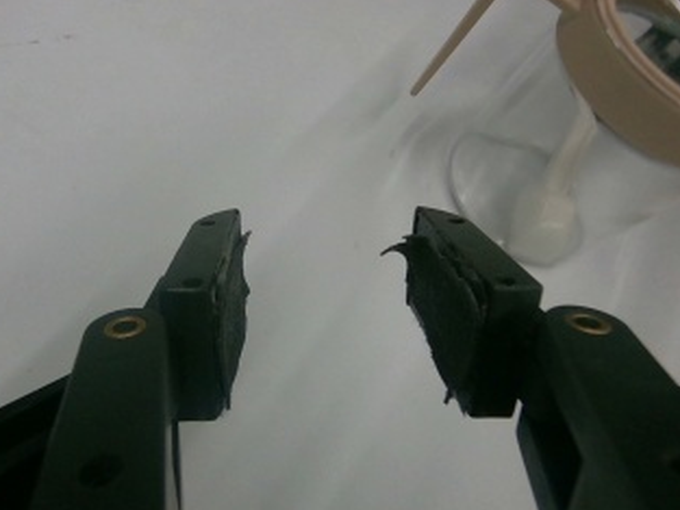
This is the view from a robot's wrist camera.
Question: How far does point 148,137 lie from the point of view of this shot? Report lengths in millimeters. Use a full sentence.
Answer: Relative to the camera, point 148,137 sits at a depth of 187 mm.

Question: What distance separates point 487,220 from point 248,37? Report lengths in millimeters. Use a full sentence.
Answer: The distance separating point 487,220 and point 248,37 is roughly 146 mm.

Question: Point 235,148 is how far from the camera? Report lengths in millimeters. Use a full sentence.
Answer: Point 235,148 lies at roughly 199 mm from the camera.

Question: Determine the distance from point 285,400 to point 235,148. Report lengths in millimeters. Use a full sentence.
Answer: The straight-line distance between point 285,400 and point 235,148 is 106 mm.

